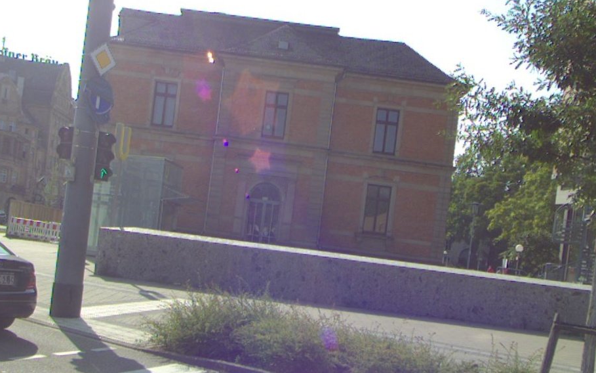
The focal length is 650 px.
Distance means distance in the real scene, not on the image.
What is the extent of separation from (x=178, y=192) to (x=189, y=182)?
7.14 metres

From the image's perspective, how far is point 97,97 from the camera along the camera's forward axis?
11.1 metres

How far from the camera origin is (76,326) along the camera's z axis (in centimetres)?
1011

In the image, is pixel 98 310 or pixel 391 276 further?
pixel 391 276

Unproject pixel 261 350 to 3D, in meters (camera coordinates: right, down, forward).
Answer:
(-0.50, 2.13, 8.56)

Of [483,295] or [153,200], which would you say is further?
[153,200]

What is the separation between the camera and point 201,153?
35.7 meters

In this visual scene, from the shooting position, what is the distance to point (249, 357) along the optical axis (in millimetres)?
8742

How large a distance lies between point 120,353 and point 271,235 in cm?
2652

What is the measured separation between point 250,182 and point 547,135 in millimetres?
28394

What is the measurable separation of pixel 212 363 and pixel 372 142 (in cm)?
2868

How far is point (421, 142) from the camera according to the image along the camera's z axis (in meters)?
36.2

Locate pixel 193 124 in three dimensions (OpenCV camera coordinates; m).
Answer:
(-5.82, -3.23, 35.88)

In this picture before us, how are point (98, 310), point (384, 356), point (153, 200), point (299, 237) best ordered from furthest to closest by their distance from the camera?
point (299, 237) → point (153, 200) → point (98, 310) → point (384, 356)

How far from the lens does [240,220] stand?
34.6 m

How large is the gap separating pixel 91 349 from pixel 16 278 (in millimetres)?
1325

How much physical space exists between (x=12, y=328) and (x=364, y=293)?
10.6 metres

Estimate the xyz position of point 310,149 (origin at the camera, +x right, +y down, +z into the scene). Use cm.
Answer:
(61, -185, 3500)

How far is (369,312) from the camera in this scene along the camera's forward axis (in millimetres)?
16547

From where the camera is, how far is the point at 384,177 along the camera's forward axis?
3594 centimetres

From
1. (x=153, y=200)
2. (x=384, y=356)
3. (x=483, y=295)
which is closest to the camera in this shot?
(x=384, y=356)

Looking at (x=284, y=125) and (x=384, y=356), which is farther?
(x=284, y=125)

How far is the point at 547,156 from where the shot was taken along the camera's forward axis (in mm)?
7801
